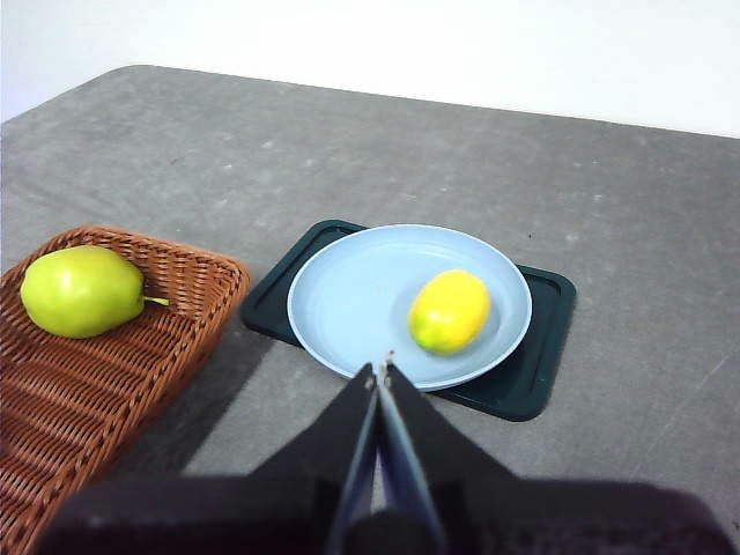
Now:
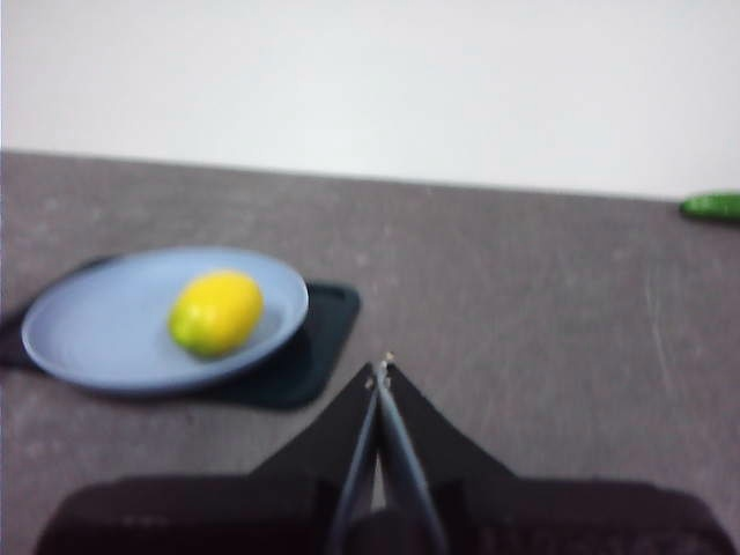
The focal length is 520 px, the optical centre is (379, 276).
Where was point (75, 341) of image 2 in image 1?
[323, 319]
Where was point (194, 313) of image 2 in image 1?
[434, 319]
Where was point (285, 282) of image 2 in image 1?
[503, 274]
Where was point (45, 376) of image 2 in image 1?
[305, 353]
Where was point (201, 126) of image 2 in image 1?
[397, 57]
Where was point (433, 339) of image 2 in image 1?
[657, 353]
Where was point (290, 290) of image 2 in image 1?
[510, 285]
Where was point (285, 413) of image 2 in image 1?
[514, 424]
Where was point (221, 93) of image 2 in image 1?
[422, 22]
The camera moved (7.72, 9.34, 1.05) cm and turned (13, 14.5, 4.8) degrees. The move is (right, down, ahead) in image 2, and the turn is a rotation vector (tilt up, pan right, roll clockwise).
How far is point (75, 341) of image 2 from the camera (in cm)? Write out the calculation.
Match in image 1: (323, 319)
Lens distortion: small
With the camera's turn undone = (323, 319) rotated by (-13, -14.5, -4.8) degrees = (186, 461)
Shift in y = 461 − 341 = 120 px
Pixels from centre = 461 − 276 = 185 px
Depth = (focal length × move down − pixels from centre × move ahead) ÷ shift = (520 × 9.34 − 185 × 1.05) ÷ 120 = (4856.8 − 194.25) ÷ 120 = 4662.55 ÷ 120 = 38.9 cm
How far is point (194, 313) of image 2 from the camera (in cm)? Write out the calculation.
Match in image 1: (434, 319)
Lens distortion: small
With the camera's turn undone = (434, 319) rotated by (-13, -14.5, -4.8) degrees = (309, 444)
Shift in y = 444 − 313 = 131 px
Pixels from centre = 444 − 276 = 168 px
Depth = (focal length × move down − pixels from centre × move ahead) ÷ shift = (520 × 9.34 − 168 × 1.05) ÷ 131 = (4856.8 − 176.4) ÷ 131 = 4680.4 ÷ 131 = 35.7 cm
